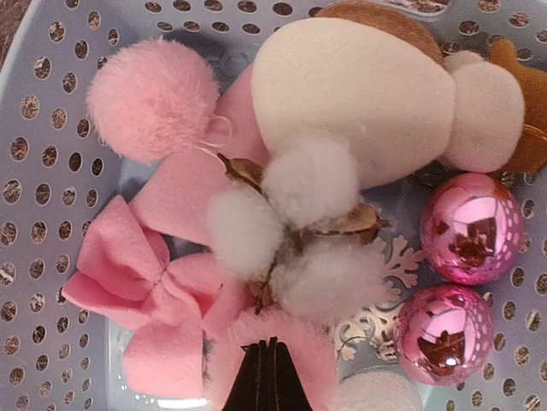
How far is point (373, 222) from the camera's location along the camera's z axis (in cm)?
9.3

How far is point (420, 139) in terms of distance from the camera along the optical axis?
97 millimetres

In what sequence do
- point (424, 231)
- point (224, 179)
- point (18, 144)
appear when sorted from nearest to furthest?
point (18, 144) → point (424, 231) → point (224, 179)

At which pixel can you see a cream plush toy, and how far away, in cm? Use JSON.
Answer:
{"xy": [359, 95], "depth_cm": 9.0}

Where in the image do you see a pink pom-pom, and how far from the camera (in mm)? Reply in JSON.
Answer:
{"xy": [154, 98], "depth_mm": 98}

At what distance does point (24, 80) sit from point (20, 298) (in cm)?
8.0

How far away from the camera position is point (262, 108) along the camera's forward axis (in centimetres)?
10.4

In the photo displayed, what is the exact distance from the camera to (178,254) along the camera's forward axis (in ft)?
0.462

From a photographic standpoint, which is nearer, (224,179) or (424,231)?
(424,231)

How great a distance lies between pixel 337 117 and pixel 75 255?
0.126 meters

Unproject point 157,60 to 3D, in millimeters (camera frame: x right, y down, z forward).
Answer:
(-41, -56, 98)

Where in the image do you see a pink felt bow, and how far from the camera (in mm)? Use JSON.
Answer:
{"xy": [129, 295], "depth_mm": 120}

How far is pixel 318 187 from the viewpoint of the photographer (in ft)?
0.309

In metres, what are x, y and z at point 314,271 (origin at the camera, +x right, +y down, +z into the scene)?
(0.016, 0.022, 0.096)

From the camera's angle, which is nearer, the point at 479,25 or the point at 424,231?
the point at 479,25

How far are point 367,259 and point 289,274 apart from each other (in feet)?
0.091

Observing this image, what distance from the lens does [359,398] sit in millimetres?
114

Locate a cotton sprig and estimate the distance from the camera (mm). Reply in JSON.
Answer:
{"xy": [295, 232], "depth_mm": 100}

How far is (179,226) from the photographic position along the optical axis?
0.128 m

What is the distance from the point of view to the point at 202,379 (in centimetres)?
11.7

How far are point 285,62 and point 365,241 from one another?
0.218 feet
